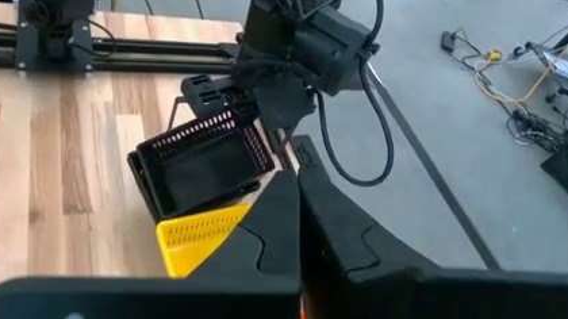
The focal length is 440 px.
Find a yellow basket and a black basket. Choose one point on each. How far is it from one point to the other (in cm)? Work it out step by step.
Yellow basket: pixel (192, 234), depth ≈ 57.2 cm
Black basket: pixel (198, 165), depth ≈ 57.5 cm
Difference across the image ≈ 9.0 cm
Depth difference = 57.5 − 57.2 = 0.3 cm
Straight-line distance = √(difference across the image² + depth difference²) = √(9.0² + 0.3²) = 9.0 cm
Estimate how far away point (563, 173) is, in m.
2.53
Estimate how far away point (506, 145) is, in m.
2.66
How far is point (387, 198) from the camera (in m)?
2.05
